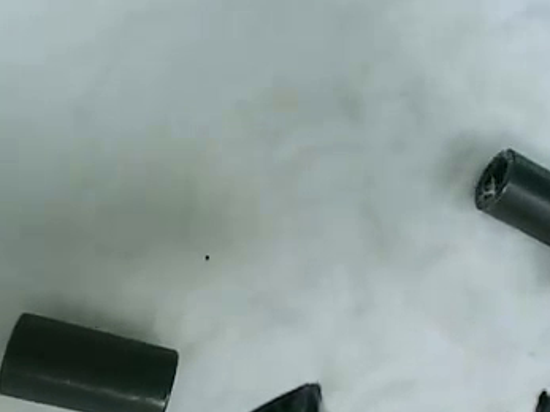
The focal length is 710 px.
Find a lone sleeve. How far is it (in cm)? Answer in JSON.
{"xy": [86, 370], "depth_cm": 14.5}
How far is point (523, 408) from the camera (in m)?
0.193
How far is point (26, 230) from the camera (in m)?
0.154
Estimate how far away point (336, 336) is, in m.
0.176
